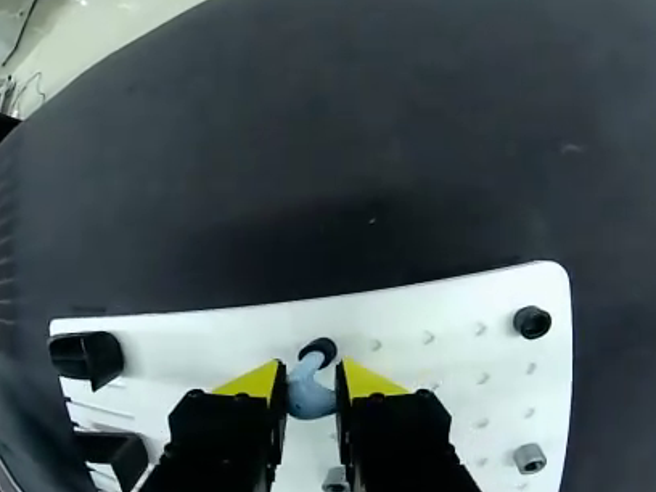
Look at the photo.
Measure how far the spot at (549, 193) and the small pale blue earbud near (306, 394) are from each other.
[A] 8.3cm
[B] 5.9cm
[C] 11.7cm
C
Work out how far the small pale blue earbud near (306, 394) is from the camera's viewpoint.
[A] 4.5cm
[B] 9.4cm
B
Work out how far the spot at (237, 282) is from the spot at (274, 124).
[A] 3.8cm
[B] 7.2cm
B
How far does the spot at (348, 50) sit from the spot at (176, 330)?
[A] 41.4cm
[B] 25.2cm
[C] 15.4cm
C
